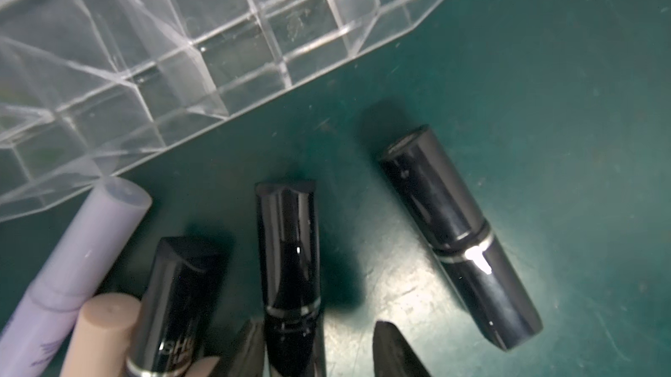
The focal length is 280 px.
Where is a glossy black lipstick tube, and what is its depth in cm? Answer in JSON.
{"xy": [415, 162], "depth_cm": 8.8}
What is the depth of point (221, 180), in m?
0.102
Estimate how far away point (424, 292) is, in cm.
11.0
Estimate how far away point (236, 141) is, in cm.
10.1
